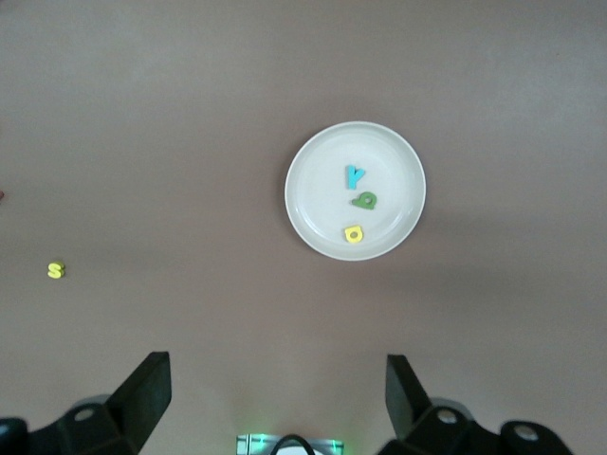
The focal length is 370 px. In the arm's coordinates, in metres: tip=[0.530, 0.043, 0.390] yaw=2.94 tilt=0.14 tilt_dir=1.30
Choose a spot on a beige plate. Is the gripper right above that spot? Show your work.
Beige plate: at (313, 213)
Spot straight below the gripper: (297, 203)
Gap right in the image ≈ 0.022 m
Gap up in the image ≈ -0.016 m
Image right, in the arm's axes = (cos(yaw), sin(yaw)) = (cos(2.94), sin(2.94)) = (-0.980, 0.200)
Image up, in the arm's axes = (-sin(yaw), cos(yaw)) = (-0.200, -0.980)
Move = gap right * image right + gap up * image up = 0.022 * (-0.980, 0.200) + (-0.016) * (-0.200, -0.980) = (-0.018, 0.020) m
Goal = tip + move = (0.530, 0.043) + (-0.018, 0.020) = (0.512, 0.063) m
Distance to move = sqrt((-0.018)^2 + 0.020^2) = 0.027 m
Lined up (within 0.02 m)? 0.027 >= 0.02, so no
